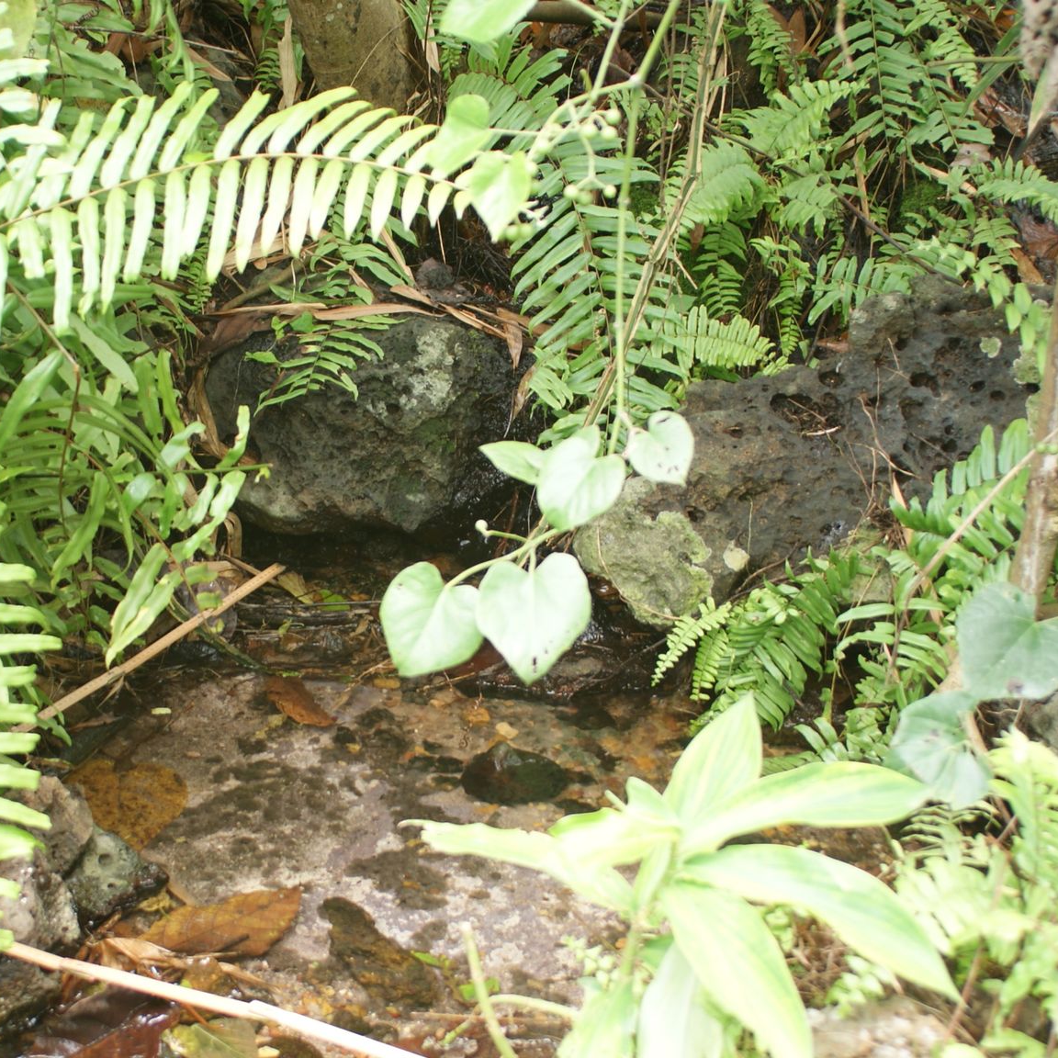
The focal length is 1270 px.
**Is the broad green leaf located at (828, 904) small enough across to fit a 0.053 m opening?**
Yes

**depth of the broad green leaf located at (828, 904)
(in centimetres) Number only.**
82.1

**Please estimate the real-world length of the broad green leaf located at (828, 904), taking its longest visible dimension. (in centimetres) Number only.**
18.7

